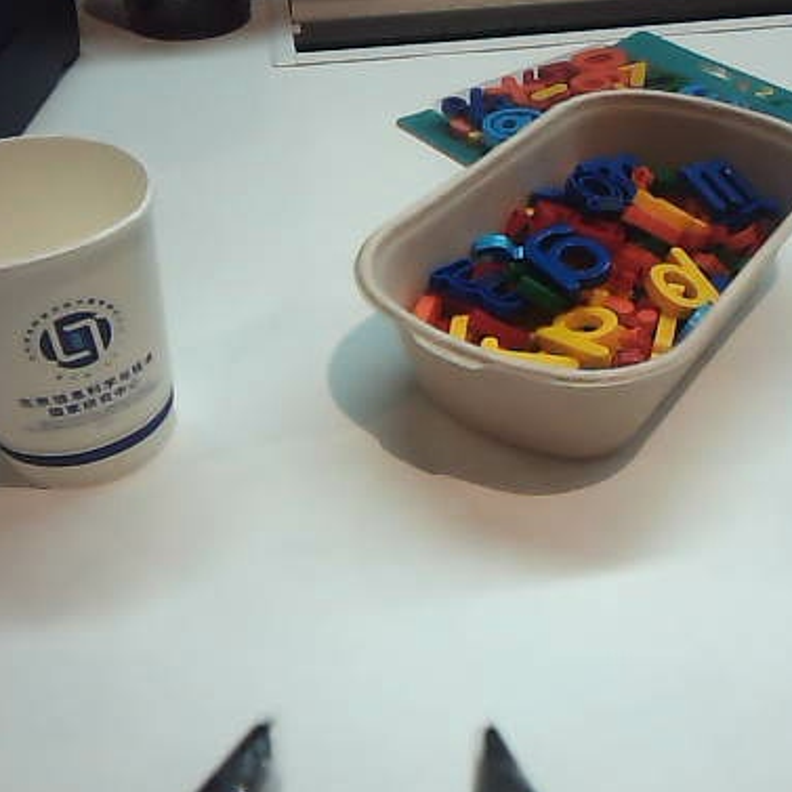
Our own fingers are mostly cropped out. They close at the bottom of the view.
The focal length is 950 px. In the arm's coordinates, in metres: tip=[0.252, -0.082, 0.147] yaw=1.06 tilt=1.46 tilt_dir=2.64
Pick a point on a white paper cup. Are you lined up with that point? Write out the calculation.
White paper cup: at (64, 206)
Where the gripper would land if lowered straight down: below the image
Offset right in the image ≈ -0.117 m
Offset up in the image ≈ 0.209 m
Image right, in the arm's axes = (cos(yaw), sin(yaw)) = (cos(1.06), sin(1.06)) = (0.489, 0.872)
Image up, in the arm's axes = (-sin(yaw), cos(yaw)) = (-0.872, 0.489)
Move = offset right · image right + offset up · image up = -0.117 · (0.489, 0.872) + 0.209 · (-0.872, 0.489) = (-0.239, 0.000) m
New position = tip + move = (0.252, -0.082) + (-0.239, 0.000) = (0.013, -0.082) m
Length of the move = √((-0.239)² + 0.000²) = 0.239 m
Lined up (within 0.02 m)? 0.239 ≥ 0.02, so no
